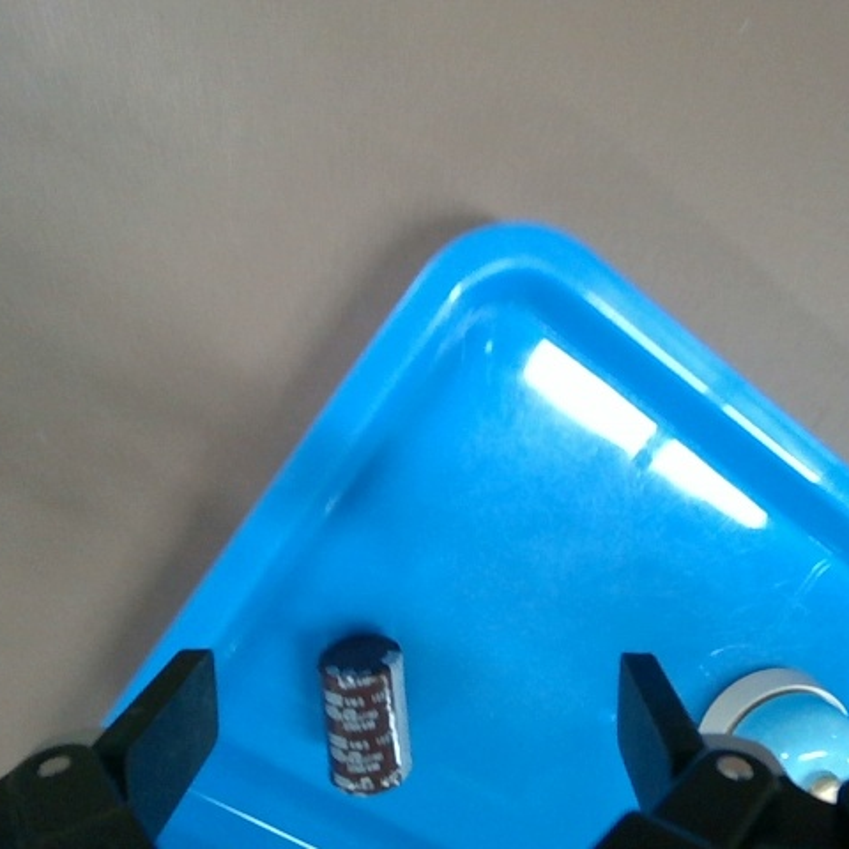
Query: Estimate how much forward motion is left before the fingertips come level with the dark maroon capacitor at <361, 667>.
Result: about 6.3cm
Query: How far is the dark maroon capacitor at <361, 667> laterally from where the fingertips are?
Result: 2.3cm to the left
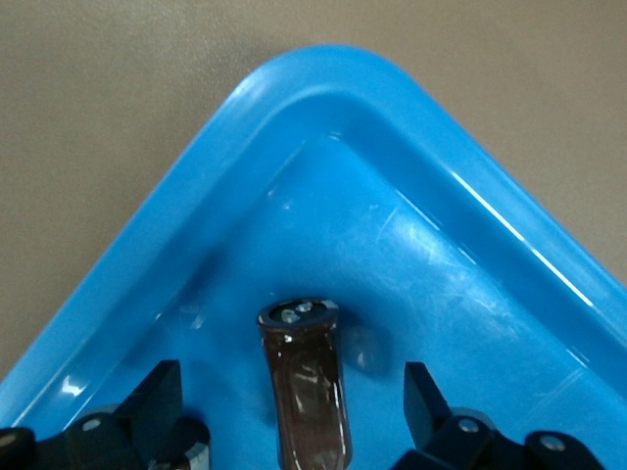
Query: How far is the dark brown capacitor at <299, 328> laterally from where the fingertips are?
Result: 0.5cm to the right
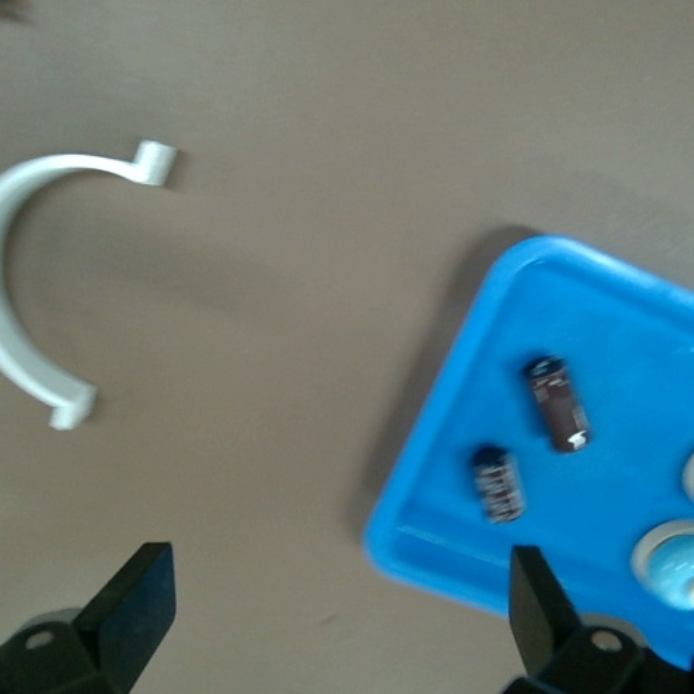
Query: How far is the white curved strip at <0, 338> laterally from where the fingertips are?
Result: 23.3cm to the left
